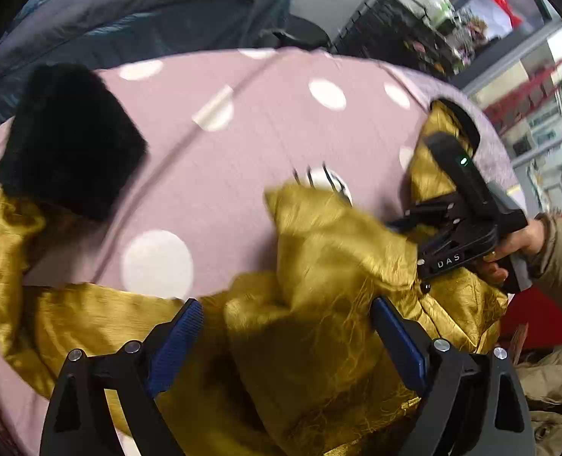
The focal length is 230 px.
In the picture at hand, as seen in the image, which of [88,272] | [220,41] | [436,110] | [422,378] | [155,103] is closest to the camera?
[422,378]

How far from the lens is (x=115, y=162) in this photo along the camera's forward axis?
7.03 inches

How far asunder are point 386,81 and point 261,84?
0.335 meters

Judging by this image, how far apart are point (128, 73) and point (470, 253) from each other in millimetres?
479

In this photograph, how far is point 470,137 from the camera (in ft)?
1.277

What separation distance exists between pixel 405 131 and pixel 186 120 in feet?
1.299

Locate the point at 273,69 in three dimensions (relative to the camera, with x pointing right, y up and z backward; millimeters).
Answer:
(-15, 264, -321)

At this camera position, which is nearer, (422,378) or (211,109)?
(422,378)

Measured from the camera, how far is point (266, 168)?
25.5 cm

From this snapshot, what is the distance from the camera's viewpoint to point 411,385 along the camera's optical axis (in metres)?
0.061

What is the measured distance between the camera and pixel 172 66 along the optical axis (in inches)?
10.36

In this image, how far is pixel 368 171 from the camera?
31.0 centimetres

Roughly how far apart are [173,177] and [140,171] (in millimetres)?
40

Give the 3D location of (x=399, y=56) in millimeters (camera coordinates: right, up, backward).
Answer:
(537, 804, -751)

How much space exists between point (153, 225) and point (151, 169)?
0.064 meters

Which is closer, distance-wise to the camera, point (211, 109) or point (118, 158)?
point (118, 158)

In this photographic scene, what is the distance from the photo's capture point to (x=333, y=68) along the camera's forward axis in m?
0.378

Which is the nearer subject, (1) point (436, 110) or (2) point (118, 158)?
(2) point (118, 158)

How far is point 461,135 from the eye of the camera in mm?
400

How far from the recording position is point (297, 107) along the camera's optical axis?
306 millimetres

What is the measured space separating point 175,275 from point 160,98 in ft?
0.741

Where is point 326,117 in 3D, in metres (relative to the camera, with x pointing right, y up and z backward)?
(0.067, 0.168, -0.318)

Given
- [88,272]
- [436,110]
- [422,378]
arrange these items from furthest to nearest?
[436,110] > [88,272] > [422,378]
